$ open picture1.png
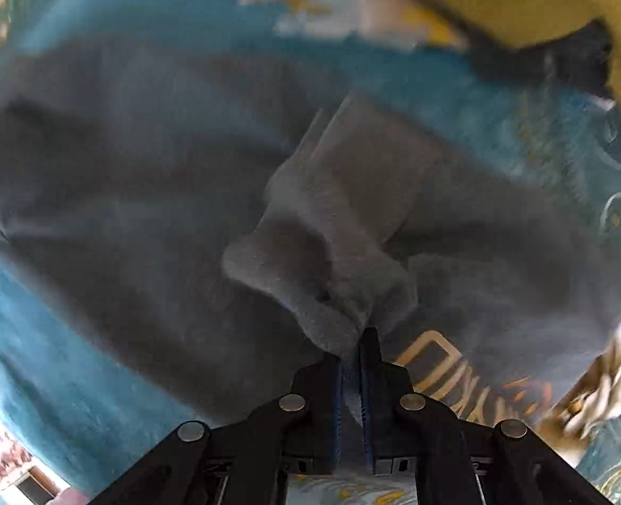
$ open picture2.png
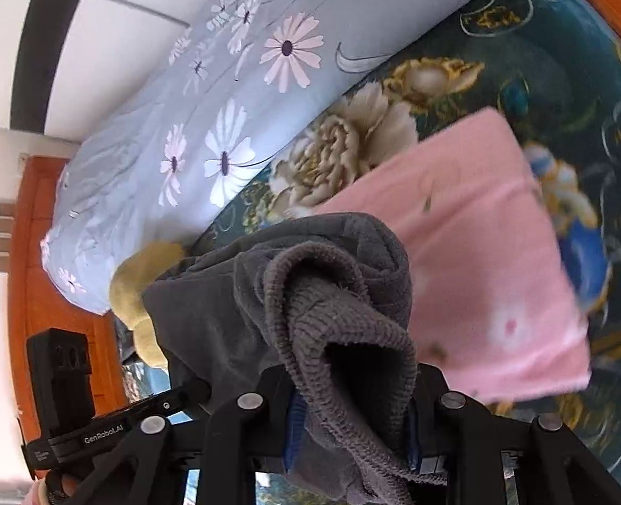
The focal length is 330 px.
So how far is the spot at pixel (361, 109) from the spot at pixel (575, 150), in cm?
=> Roughly 26.0 centimeters
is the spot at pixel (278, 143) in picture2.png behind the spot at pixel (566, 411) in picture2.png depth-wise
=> Yes
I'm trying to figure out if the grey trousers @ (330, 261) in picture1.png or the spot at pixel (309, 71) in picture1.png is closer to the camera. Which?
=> The grey trousers @ (330, 261) in picture1.png
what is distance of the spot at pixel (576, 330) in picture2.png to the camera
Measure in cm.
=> Roughly 17.3 centimeters
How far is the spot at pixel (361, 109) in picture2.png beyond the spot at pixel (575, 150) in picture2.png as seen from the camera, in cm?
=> Roughly 17.9 centimeters
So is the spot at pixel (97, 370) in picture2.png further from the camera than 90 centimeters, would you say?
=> Yes
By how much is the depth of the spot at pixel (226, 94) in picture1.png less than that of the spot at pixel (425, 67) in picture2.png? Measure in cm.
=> 12.0 centimeters
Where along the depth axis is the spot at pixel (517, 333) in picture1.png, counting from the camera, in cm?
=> Roughly 15.3 centimeters
